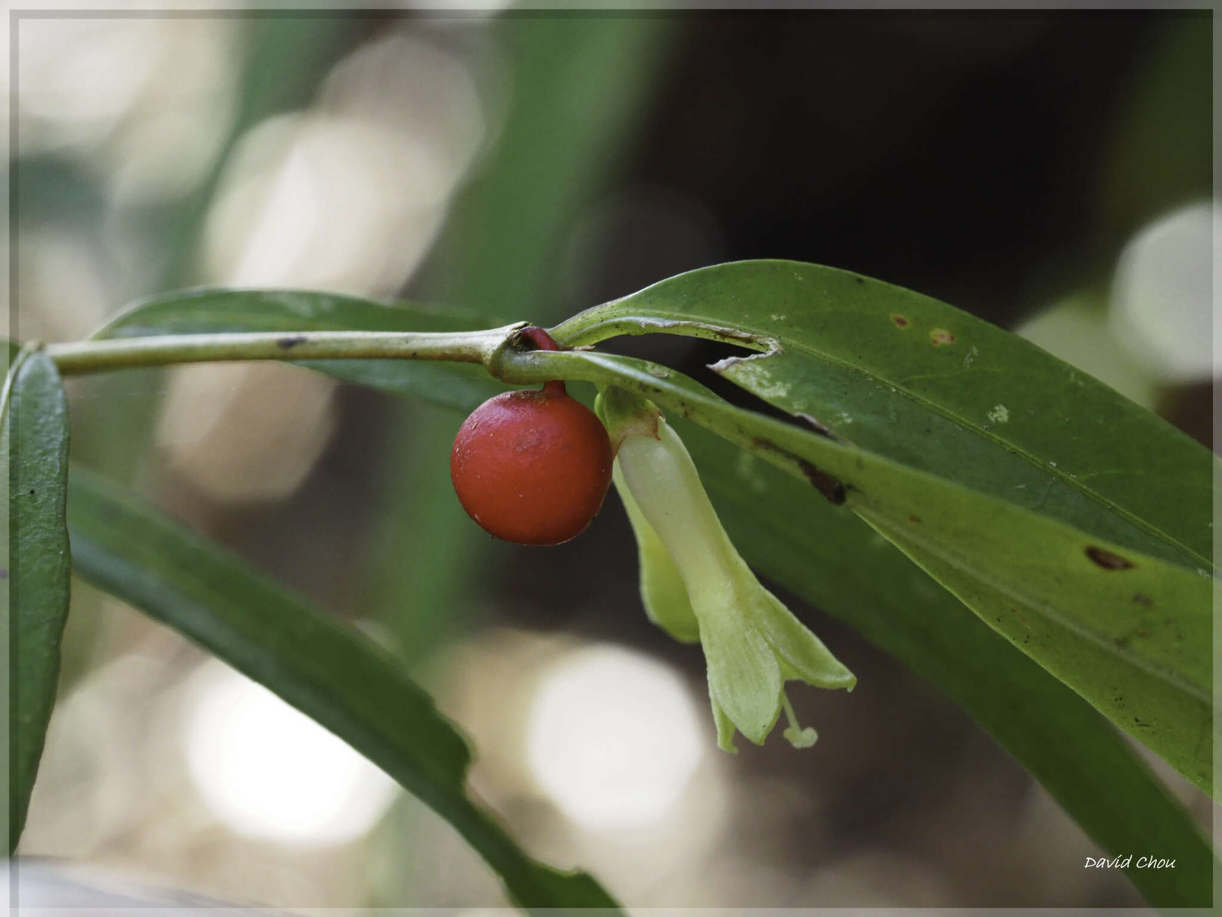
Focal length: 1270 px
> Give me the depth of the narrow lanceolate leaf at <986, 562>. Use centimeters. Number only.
4.3
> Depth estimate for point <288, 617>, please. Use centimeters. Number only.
7.5
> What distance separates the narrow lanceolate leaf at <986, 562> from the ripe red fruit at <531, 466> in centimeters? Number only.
1.7
